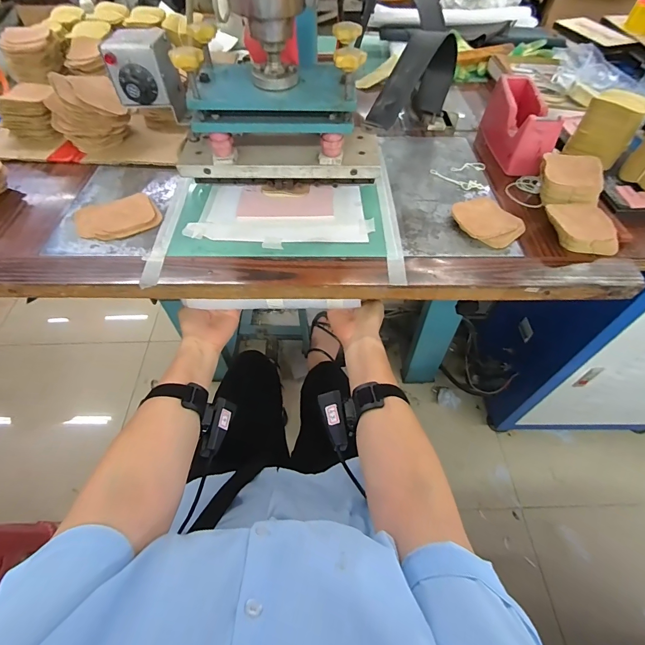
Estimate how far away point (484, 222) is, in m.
0.542
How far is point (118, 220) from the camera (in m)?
0.556
